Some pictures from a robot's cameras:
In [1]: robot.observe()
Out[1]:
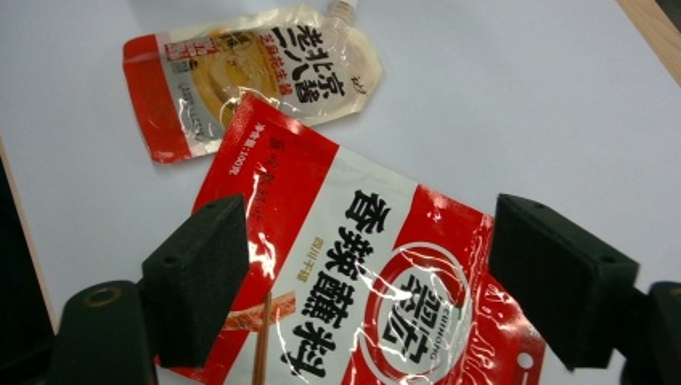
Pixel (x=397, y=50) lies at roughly 266 millimeters from the camera.
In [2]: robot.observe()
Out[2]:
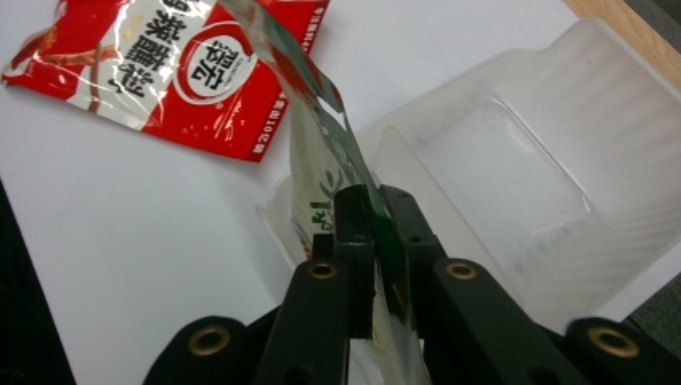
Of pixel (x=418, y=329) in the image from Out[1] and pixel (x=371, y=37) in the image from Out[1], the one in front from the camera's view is pixel (x=418, y=329) in the image from Out[1].
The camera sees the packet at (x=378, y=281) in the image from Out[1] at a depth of 207 millimeters.
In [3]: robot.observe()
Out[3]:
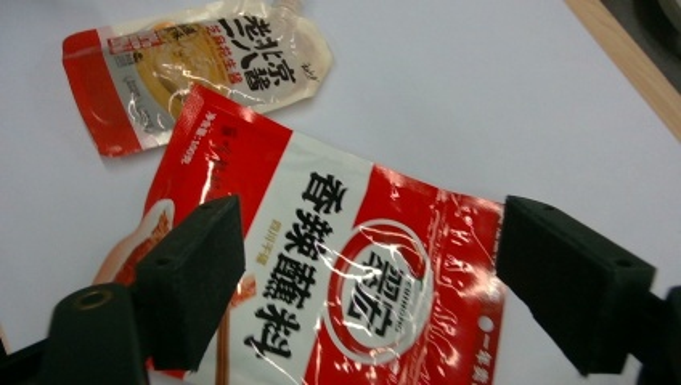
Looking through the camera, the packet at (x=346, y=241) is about 214 millimeters away.
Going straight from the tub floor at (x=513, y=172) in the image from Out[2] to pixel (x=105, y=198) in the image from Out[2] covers 305 millimeters.
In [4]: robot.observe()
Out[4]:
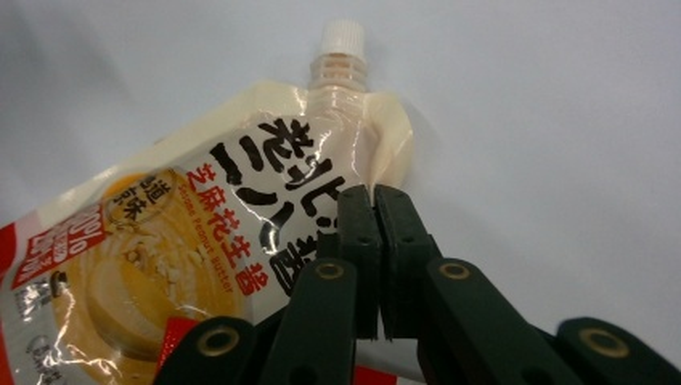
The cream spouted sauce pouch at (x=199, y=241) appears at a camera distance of 105 millimeters.
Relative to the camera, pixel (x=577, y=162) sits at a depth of 121 millimeters.
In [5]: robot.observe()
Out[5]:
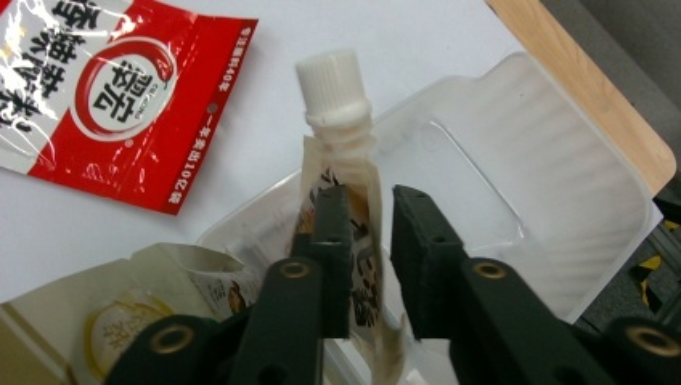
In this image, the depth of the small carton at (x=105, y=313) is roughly 80 millimeters.
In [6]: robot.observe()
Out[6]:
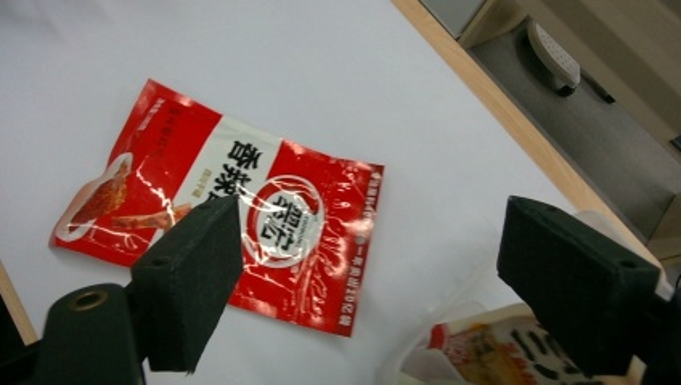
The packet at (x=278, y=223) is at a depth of 290 millimeters.
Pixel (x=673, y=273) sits 1276 millimeters from the camera.
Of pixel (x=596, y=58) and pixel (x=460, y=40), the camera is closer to pixel (x=596, y=58).
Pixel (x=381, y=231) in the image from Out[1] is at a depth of 216 millimeters.
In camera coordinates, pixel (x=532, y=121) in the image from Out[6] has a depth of 1507 millimeters.
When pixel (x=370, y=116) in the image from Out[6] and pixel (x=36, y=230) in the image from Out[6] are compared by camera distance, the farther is pixel (x=370, y=116) in the image from Out[6].
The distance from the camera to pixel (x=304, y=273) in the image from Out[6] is 275 millimeters.
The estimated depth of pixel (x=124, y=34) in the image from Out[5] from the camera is 255 millimeters.
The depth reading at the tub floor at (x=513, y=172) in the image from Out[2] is 275 millimeters.
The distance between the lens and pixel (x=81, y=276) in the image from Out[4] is 102 millimeters.
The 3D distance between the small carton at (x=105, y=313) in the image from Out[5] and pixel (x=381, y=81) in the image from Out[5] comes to 259 millimeters.
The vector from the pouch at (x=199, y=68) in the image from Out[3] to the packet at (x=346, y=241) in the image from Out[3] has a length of 141 millimeters.
